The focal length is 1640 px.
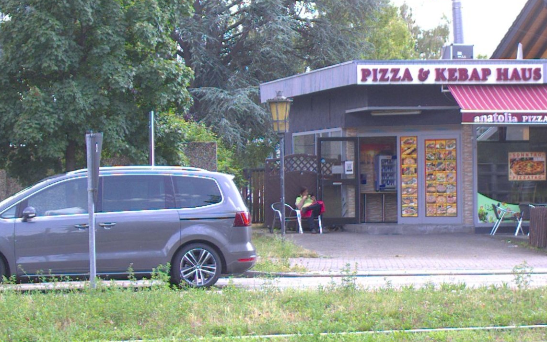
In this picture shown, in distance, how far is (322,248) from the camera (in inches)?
1332

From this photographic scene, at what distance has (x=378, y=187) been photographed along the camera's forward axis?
1614 inches

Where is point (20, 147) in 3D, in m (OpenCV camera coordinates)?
(-5.15, -0.49, 33.50)

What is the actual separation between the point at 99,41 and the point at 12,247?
43.6ft

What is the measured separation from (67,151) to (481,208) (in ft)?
35.0

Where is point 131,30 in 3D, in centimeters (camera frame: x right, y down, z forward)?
(-283, -278, 3274)

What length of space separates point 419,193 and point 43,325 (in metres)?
24.5

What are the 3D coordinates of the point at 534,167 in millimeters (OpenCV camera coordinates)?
(6096, -82, 38303)

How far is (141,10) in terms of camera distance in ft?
111

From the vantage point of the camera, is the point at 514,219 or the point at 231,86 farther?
the point at 231,86

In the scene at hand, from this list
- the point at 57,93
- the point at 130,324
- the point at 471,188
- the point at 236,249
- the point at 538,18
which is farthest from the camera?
the point at 538,18

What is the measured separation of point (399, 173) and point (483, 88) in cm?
474

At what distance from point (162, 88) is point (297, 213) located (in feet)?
12.5

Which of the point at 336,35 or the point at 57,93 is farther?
the point at 336,35

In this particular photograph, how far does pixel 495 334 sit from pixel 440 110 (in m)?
24.8

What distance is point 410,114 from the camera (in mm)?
39097

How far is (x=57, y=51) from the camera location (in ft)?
106

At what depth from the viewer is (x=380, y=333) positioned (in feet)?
51.6

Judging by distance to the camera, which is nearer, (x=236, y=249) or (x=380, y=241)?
(x=236, y=249)

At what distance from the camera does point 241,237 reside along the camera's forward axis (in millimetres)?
22431

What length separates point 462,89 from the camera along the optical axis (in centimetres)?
3708

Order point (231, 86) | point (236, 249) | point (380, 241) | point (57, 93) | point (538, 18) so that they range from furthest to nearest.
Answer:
point (231, 86) → point (538, 18) → point (380, 241) → point (57, 93) → point (236, 249)

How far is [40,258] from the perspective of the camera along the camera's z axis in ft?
71.8
